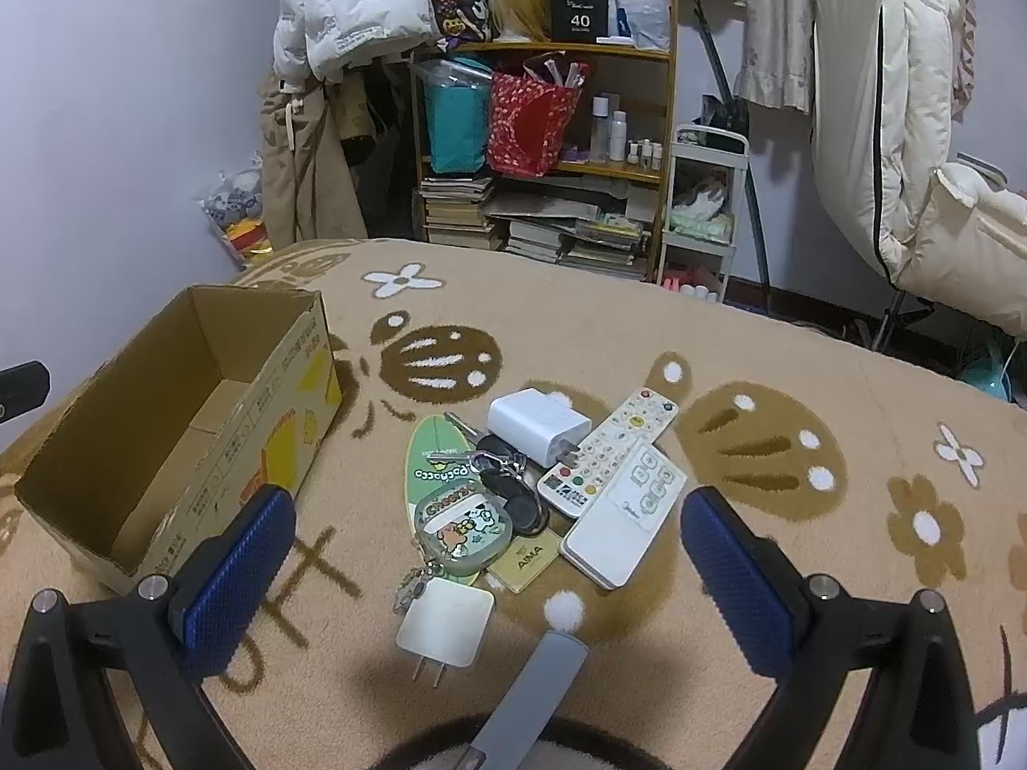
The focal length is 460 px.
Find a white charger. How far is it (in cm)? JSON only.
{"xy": [540, 426], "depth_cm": 31.7}
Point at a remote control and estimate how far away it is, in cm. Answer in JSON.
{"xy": [569, 488], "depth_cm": 29.9}
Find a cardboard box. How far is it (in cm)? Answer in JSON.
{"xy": [221, 399], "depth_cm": 38.1}
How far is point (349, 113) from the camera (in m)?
1.104
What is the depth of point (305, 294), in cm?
32.6
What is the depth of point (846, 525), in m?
0.254
